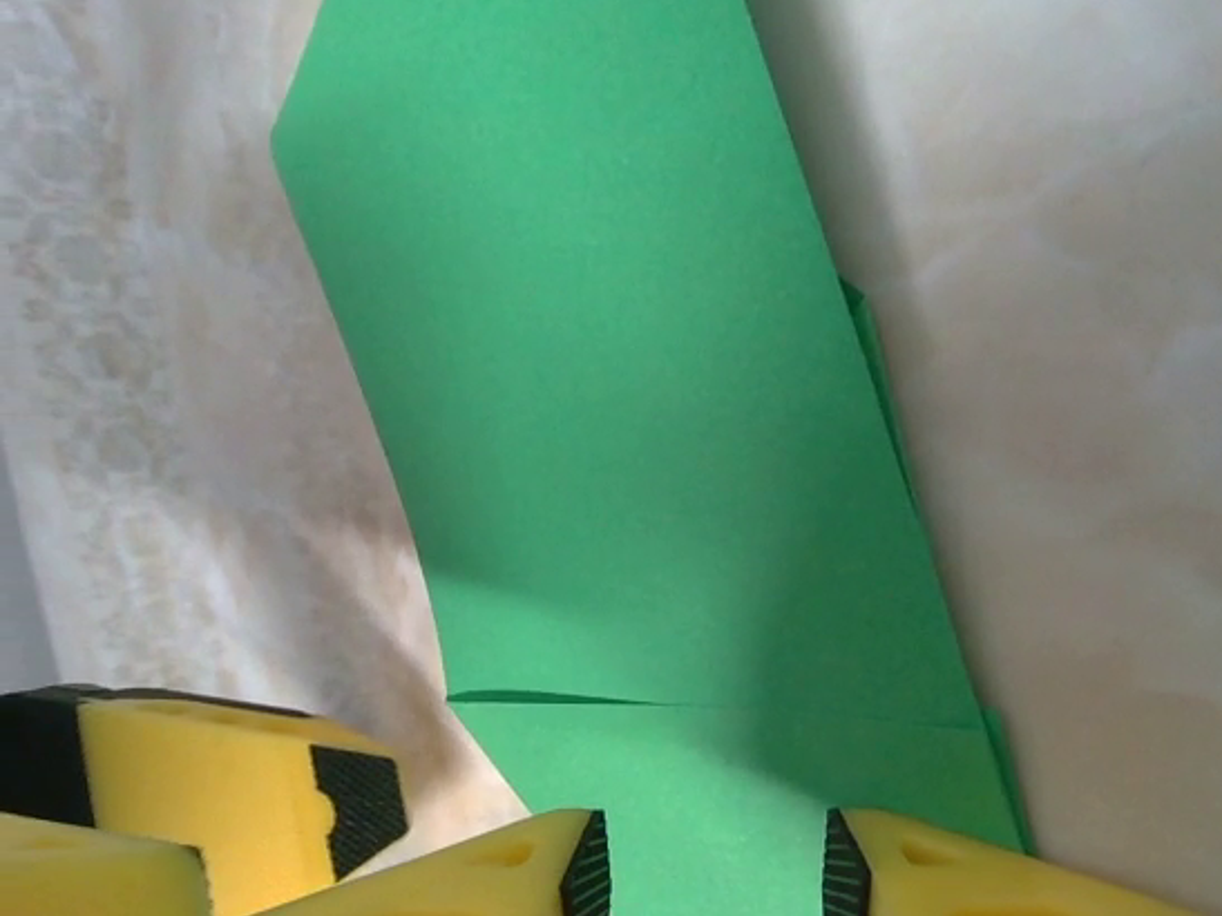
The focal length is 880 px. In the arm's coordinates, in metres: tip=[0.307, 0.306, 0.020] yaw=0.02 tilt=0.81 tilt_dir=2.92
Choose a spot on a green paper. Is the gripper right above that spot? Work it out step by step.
Green paper: at (539, 168)
Going straight down, the gripper lands at: (783, 811)
Error right in the image ≈ -0.037 m
Error up in the image ≈ 0.071 m
Image right, in the arm's axes = (cos(yaw), sin(yaw)) = (cos(0.02), sin(0.02)) = (1.000, 0.020)
Image up, in the arm's axes = (-sin(yaw), cos(yaw)) = (-0.020, 1.000)
Move = error right × image right + error up × image up = -0.037 × (1.000, 0.020) + 0.071 × (-0.020, 1.000) = (-0.038, 0.070) m
Target = tip + move = (0.307, 0.306) + (-0.038, 0.070) = (0.269, 0.376) m
Distance to move = √((-0.038)² + 0.070²) = 0.080 m
Lined up (within 0.02 m)? 0.080 ≥ 0.02, so no
